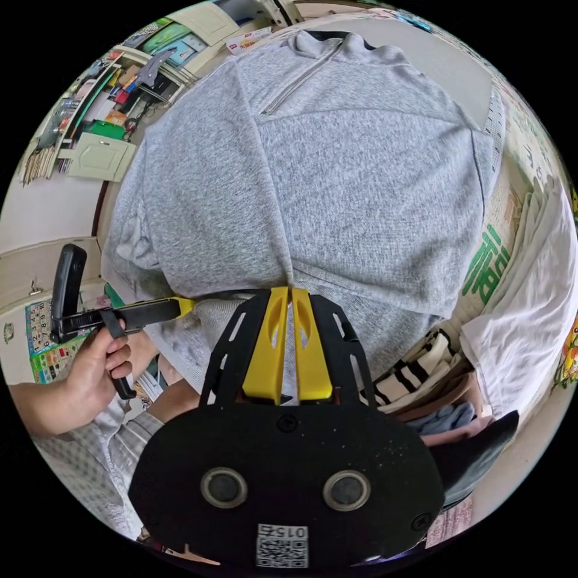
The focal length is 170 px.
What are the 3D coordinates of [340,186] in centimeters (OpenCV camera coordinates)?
(4.8, -10.3, 13.9)

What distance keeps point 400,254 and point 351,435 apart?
6.20 inches

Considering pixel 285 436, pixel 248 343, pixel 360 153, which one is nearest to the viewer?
pixel 285 436

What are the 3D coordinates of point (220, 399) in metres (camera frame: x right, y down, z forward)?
(-0.027, 0.040, 0.055)

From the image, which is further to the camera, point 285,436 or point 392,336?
point 392,336

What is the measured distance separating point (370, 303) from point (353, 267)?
0.039 meters

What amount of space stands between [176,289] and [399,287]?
0.818 feet

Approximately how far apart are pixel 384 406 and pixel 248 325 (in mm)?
209

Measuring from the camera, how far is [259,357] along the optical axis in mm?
72

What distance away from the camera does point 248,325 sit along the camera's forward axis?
0.284ft

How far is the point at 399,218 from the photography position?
5.37 inches

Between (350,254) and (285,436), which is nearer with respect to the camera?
(285,436)

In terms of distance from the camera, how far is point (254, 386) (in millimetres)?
61

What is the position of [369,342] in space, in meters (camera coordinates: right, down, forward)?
(0.086, 0.051, 0.167)

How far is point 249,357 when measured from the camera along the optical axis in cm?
7.1

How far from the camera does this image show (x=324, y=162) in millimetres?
133

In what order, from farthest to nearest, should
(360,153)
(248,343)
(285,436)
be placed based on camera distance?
(360,153)
(248,343)
(285,436)

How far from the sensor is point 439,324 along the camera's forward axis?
14.8 cm

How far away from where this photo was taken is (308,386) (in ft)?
0.200

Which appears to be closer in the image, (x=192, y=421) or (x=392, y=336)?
(x=192, y=421)

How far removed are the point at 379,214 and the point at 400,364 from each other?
16.7cm

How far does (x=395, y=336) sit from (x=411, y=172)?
6.97 inches

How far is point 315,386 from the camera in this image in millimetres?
61
